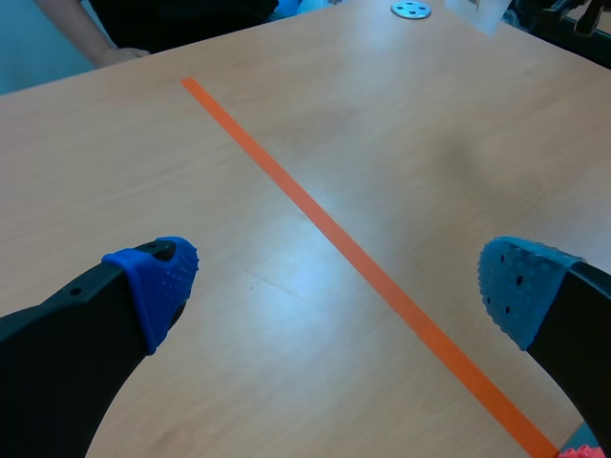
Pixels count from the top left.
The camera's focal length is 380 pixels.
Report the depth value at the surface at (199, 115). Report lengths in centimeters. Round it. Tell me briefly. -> The distance from the camera to the surface at (199, 115) is 48cm.
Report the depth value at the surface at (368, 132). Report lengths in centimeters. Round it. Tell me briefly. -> The distance from the camera to the surface at (368, 132) is 48cm.
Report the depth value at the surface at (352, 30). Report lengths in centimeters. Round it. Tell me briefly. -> The distance from the camera to the surface at (352, 30) is 65cm.
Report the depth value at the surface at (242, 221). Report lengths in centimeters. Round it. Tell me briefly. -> The distance from the camera to the surface at (242, 221) is 38cm.
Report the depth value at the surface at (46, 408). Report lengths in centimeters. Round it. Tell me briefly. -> The distance from the camera to the surface at (46, 408) is 7cm.
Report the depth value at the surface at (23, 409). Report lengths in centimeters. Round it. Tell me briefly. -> The distance from the camera to the surface at (23, 409) is 6cm.
